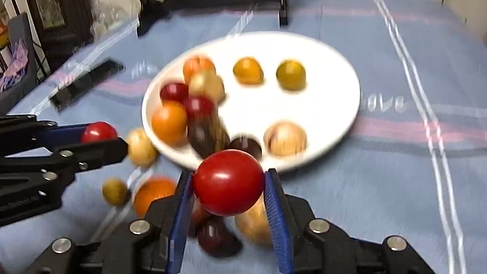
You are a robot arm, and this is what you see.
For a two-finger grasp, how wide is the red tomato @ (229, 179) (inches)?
1.2
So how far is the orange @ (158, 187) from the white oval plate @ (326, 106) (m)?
0.198
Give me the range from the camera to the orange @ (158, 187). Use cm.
20.8
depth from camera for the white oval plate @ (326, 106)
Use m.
0.284
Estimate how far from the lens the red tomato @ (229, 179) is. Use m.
0.103
